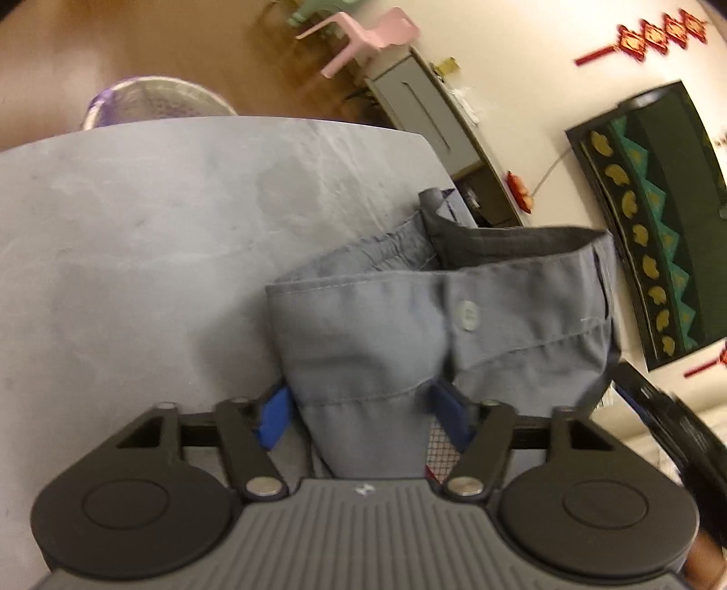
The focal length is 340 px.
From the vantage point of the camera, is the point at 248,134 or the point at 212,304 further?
the point at 248,134

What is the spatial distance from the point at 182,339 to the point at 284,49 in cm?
169.2

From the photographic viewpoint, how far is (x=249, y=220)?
180 mm

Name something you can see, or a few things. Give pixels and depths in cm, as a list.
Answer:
- grey table (136, 227): 12.4 cm
- woven basket (150, 100): 34.7 cm

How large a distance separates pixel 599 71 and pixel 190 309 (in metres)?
2.010

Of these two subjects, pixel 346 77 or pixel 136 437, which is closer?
pixel 136 437

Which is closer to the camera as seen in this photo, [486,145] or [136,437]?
[136,437]

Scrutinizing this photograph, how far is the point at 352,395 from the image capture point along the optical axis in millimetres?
146

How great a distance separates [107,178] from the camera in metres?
0.114

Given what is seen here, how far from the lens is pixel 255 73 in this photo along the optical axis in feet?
3.296

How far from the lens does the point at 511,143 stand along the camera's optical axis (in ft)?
4.931

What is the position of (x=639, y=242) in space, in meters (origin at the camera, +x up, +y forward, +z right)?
(0.355, 1.282, 1.397)

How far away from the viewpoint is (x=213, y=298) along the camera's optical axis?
147 millimetres

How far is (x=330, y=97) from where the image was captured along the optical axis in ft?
4.529

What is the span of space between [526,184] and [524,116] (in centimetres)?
37.4

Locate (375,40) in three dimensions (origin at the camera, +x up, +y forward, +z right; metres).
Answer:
(1.449, 1.380, 0.058)

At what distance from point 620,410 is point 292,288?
239.8 centimetres

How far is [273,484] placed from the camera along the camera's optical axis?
0.061 metres
